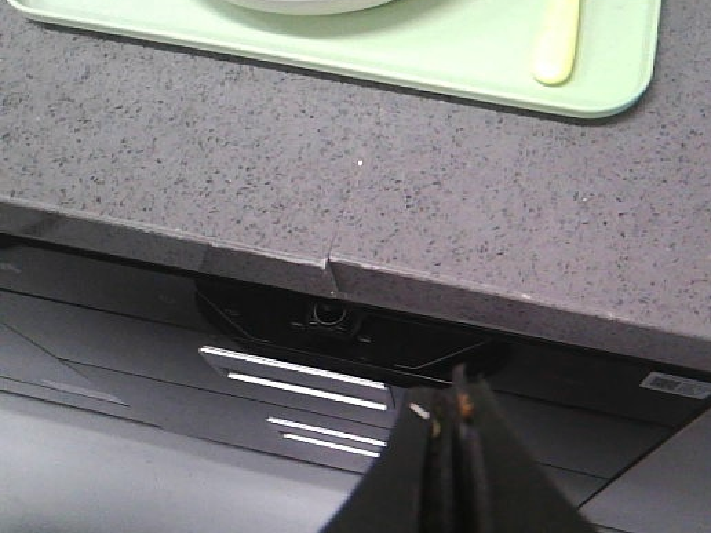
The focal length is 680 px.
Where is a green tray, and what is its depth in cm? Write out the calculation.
Pixel: (458, 37)
Edge pixels: (84, 28), (656, 28)
Size in pixels = 656 - 84 = 572 px
Physical size: about 32.1 cm
Depth = focal length * physical size / size in pixels = 680 * 32.1 / 572 = 38.2 cm
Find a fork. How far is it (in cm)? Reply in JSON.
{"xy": [558, 35], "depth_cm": 38.3}
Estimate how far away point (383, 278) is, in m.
0.329
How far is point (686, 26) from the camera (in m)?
0.393
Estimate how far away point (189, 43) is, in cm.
38.0
